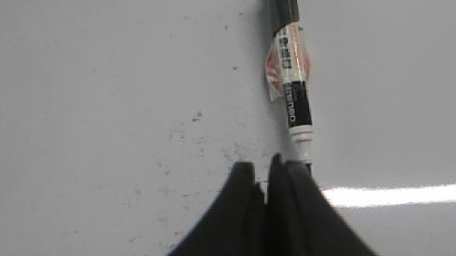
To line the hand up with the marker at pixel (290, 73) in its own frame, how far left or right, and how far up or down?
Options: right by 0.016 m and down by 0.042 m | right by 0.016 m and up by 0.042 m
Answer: right by 0.016 m and down by 0.042 m
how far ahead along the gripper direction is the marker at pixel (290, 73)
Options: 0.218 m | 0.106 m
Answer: 0.218 m
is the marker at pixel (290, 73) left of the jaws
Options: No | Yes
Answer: No
